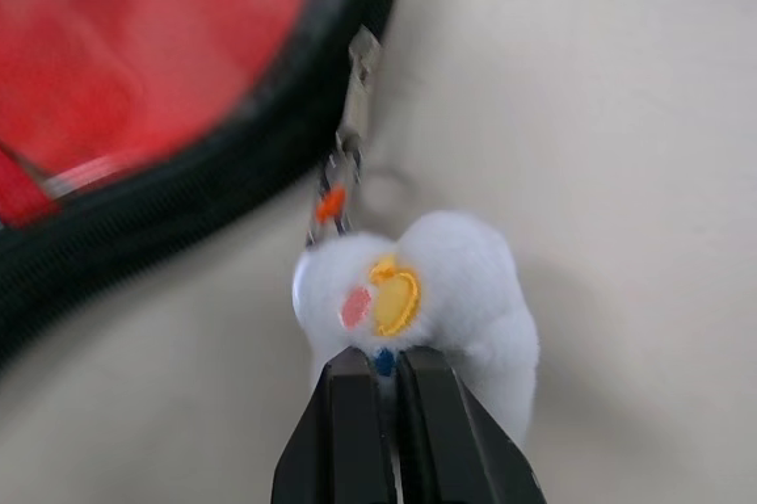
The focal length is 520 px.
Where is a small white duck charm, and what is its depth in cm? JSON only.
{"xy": [469, 282], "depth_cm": 9.1}
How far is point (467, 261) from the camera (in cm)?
9.2
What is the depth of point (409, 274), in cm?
9.4
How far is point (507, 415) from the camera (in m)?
0.095
